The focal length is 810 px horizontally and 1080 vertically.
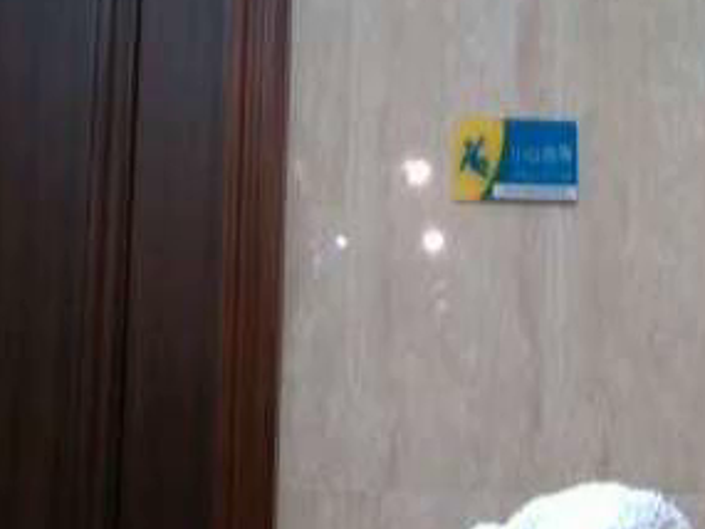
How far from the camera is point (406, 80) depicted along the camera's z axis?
2.569 ft

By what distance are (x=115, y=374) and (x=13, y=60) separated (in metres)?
0.274

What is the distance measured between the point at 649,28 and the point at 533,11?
0.115 meters

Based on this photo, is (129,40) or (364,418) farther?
(129,40)

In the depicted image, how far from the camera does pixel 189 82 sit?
90.8cm

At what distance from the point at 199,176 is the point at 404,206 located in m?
0.243

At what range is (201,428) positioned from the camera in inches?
33.79

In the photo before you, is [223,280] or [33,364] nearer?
[223,280]

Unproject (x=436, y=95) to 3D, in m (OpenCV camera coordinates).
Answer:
(0.083, -0.122, 0.777)

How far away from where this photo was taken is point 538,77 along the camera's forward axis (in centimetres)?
76.4

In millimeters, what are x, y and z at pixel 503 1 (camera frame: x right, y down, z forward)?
(149, -192, 780)

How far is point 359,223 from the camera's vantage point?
2.529 feet

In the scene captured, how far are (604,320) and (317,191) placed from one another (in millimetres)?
286

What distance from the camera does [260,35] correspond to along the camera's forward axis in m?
0.789

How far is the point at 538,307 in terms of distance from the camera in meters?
0.733

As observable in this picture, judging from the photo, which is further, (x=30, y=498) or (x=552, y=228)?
(x=30, y=498)

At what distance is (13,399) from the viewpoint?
893 mm

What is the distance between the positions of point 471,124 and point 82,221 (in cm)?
41.8

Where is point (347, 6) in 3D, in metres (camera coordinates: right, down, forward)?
(0.000, -0.186, 0.802)

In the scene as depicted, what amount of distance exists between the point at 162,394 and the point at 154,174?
0.174 metres

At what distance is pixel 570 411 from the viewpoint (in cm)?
71.5
